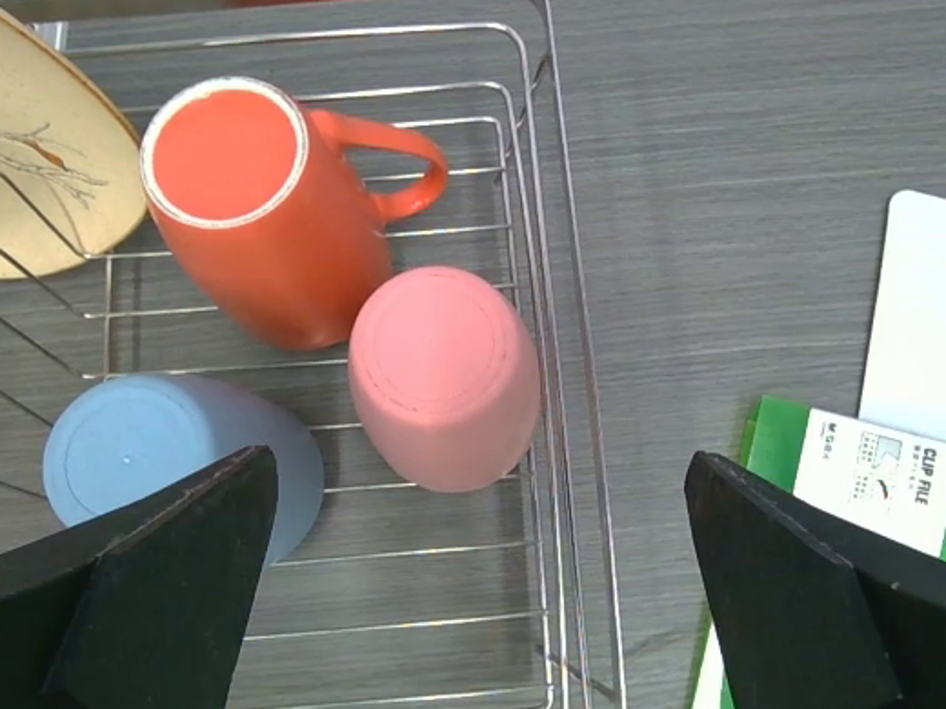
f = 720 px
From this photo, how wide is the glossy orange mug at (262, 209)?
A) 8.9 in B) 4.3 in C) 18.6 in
B)
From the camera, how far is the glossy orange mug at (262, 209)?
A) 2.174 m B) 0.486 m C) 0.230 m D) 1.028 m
C)
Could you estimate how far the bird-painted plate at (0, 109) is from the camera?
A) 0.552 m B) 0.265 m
B)
